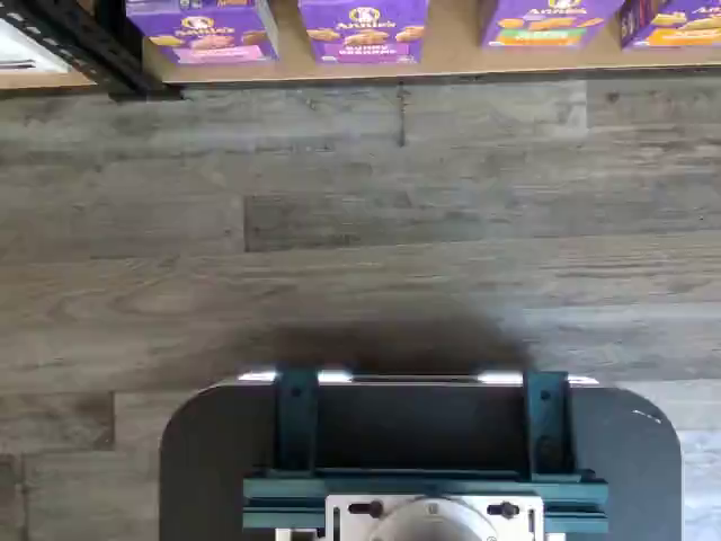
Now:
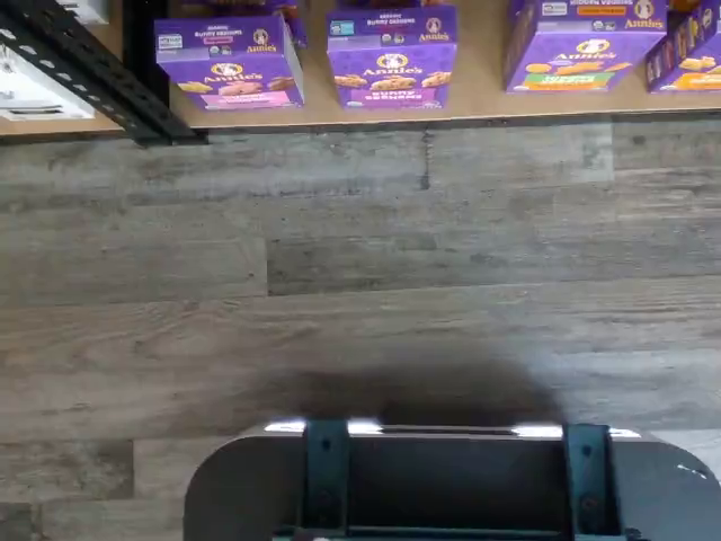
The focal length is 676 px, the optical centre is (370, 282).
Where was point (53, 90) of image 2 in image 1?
[23, 44]
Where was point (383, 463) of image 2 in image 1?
[352, 410]
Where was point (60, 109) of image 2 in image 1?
[32, 64]
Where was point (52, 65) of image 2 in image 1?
[20, 18]
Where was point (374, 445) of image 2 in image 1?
[342, 393]
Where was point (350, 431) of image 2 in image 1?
[320, 379]
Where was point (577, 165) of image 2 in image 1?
[551, 122]
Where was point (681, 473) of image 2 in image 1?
[636, 418]
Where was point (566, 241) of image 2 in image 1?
[539, 198]
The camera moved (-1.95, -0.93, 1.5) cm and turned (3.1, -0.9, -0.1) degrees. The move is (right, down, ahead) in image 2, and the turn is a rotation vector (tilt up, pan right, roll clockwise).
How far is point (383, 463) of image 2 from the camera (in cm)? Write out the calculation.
Match in image 1: (352, 410)
Lens distortion: small
Corrected for the turn = (352, 410) rotated by (-3.1, 0.9, 0.1) degrees = (362, 448)
Disparity in x = 362 − 383 = -21 px
Pixels from centre = 362 − 370 = -8 px
Depth = (focal length × move right − pixels from centre × move ahead) / disparity = (676 × (-1.95) − (-8) × 1.5) / (-21) = (-1318.2 − (-12)) / (-21) = -1306.2 / (-21) = 62.2 cm
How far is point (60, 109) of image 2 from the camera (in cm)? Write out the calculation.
Match in image 1: (32, 64)
Lens distortion: small
Corrected for the turn = (32, 64) rotated by (-3.1, 0.9, 0.1) degrees = (51, 105)
Disparity in x = 51 − 60 = -9 px, too small to triangulate
Estimated depth ≈ 88.4 cm
